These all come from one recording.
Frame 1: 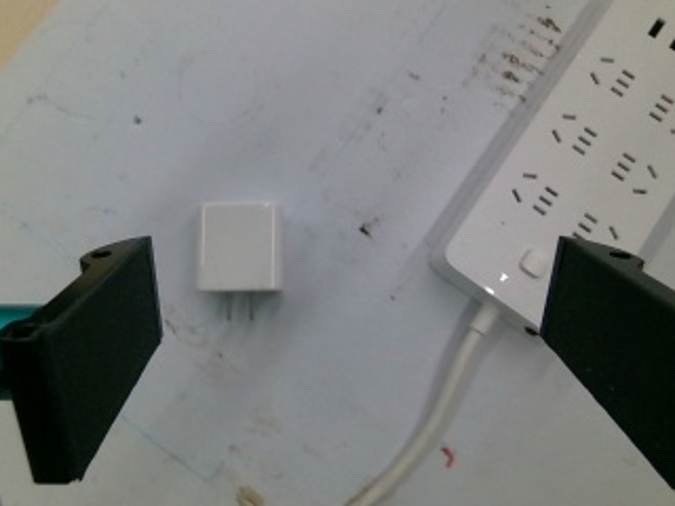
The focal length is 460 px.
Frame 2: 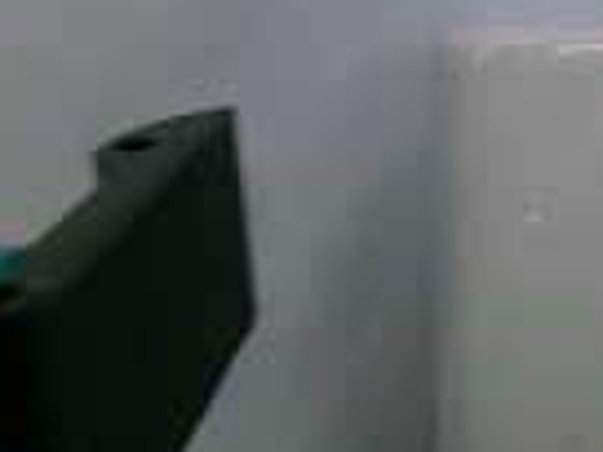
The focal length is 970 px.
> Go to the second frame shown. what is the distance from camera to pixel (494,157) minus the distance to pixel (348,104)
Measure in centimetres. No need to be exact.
-3 cm.
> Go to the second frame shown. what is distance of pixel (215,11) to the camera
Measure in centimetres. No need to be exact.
11 cm.
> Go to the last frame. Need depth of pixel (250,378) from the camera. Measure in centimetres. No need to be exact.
12 cm.
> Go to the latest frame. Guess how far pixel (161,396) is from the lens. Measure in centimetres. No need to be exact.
8 cm.
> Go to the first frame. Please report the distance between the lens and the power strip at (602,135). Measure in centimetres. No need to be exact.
26 cm.
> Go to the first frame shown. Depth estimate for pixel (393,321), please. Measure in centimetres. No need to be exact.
27 cm.
